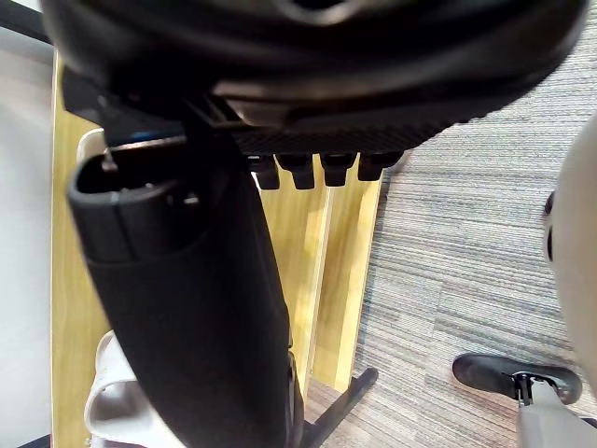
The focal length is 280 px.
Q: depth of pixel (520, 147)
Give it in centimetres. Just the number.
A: 49.9
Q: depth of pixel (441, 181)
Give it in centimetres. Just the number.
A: 56.5
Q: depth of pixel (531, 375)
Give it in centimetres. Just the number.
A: 47.0
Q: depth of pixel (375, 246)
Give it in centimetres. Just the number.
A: 63.7
